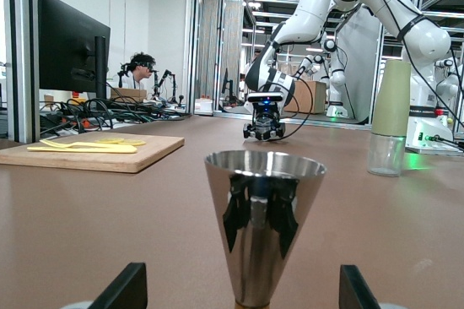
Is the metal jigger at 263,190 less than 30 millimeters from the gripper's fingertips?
nope
